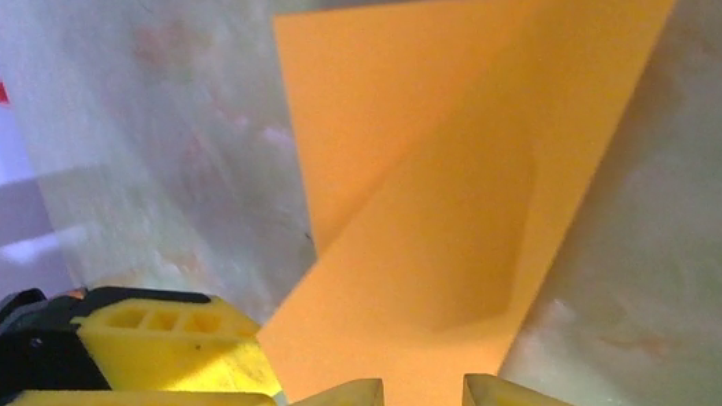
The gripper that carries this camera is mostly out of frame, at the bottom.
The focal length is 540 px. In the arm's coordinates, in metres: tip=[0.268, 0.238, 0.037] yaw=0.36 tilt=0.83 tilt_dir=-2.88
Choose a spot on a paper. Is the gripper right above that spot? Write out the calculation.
Paper: pixel (437, 220)
Spot straight below the gripper: (509, 343)
Gap right in the image ≈ -0.014 m
Gap up in the image ≈ 0.025 m
Image right, in the arm's axes = (cos(yaw), sin(yaw)) = (cos(0.36), sin(0.36)) = (0.936, 0.352)
Image up, in the arm's axes = (-sin(yaw), cos(yaw)) = (-0.352, 0.936)
Move = gap right * image right + gap up * image up = -0.014 * (0.936, 0.352) + 0.025 * (-0.352, 0.936) = (-0.022, 0.018) m
Goal = tip + move = (0.268, 0.238) + (-0.022, 0.018) = (0.246, 0.256) m
Length of the move = sqrt((-0.022)^2 + 0.018^2) = 0.028 m
Lined up (within 0.02 m)? 0.028 >= 0.02, so no
